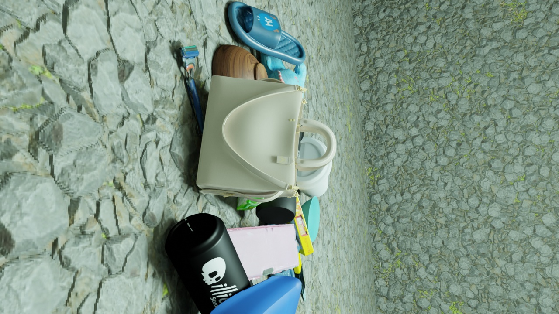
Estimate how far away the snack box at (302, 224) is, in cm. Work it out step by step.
Edges: (295, 194), (309, 255)
Real size across the view ≈ 14.3 cm
Apparent size = √((309 − 295)² + (255 − 194)²) = 63 px
Focal length ≈ 400 px
Depth = focal length × real size ÷ apparent size = 400 × 14.3 ÷ 63 = 90.8 cm
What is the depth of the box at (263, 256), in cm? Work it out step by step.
Edges: (235, 250), (298, 250)
Real size across the view ≈ 11.3 cm
Apparent size = 298 − 235 = 63 px
Depth = focal length × real size ÷ apparent size = 400 × 11.3 ÷ 63 = 71.7 cm
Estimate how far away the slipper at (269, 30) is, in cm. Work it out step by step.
Edges: (228, 18), (303, 47)
Real size across the view ≈ 16.8 cm
Apparent size = √((303 − 228)² + (47 − 18)²) = 80 px
Depth = focal length × real size ÷ apparent size = 400 × 16.8 ÷ 80 = 84.0 cm
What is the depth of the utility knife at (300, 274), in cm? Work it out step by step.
Edges: (298, 252), (302, 301)
Real size across the view ≈ 12.6 cm
Apparent size = √((302 − 298)² + (301 − 252)²) = 49 px
Depth = focal length × real size ÷ apparent size = 400 × 12.6 ÷ 49 = 102.9 cm
